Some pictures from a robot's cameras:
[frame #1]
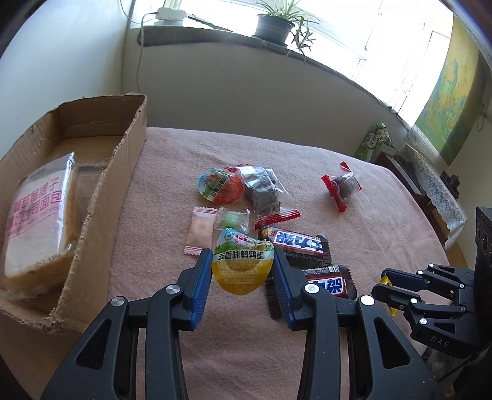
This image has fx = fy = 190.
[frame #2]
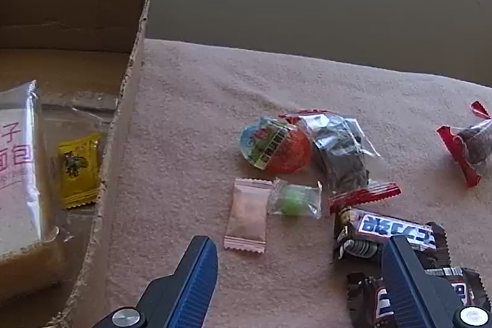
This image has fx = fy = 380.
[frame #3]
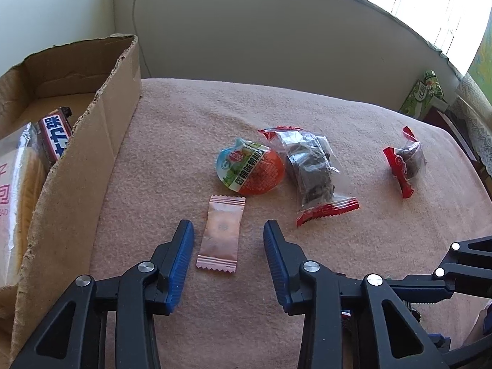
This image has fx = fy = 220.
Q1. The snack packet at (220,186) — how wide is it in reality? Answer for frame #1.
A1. About 4.6cm.

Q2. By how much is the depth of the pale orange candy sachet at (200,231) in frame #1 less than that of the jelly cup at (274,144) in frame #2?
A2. 7.8cm.

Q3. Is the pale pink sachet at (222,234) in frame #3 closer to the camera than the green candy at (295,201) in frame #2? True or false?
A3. True.

